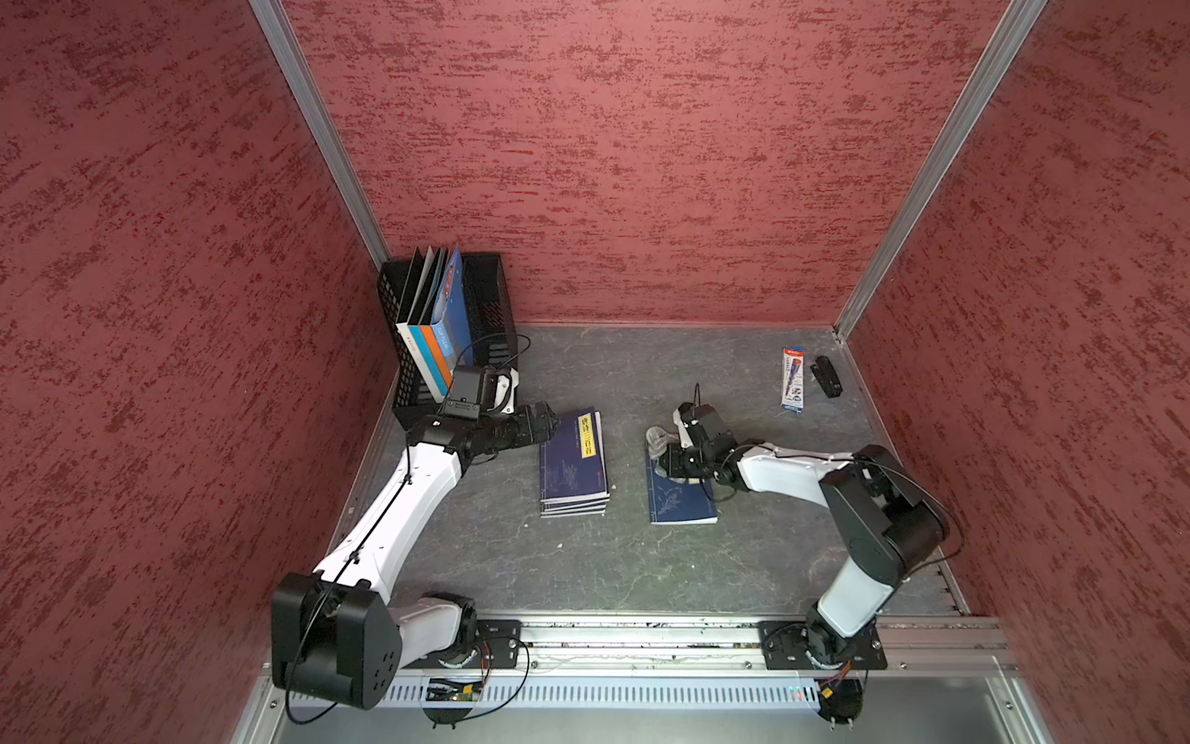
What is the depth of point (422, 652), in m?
0.564
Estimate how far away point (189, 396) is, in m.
0.600
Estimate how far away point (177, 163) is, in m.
0.579
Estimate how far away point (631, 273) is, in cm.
111.8
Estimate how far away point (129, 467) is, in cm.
52.7
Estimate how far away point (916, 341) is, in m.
0.986
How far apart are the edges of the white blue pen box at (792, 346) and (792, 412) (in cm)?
19.2
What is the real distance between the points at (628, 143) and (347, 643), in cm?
87.5
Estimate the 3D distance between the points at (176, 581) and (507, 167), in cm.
84.6
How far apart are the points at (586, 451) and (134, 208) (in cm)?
73.9
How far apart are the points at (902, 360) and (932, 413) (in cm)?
15.0
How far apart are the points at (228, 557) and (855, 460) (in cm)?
88.6
